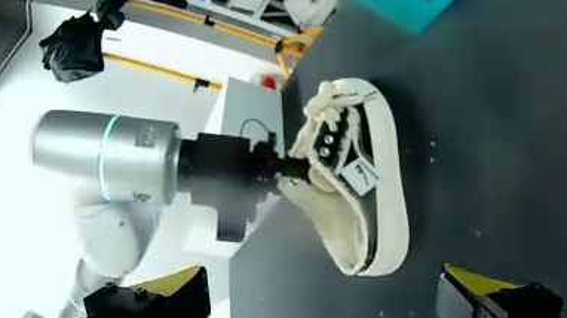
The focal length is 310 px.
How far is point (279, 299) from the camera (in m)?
0.52
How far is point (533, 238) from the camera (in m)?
0.19
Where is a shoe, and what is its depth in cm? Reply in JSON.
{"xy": [351, 196], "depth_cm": 30.4}
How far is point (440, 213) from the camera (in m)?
0.28
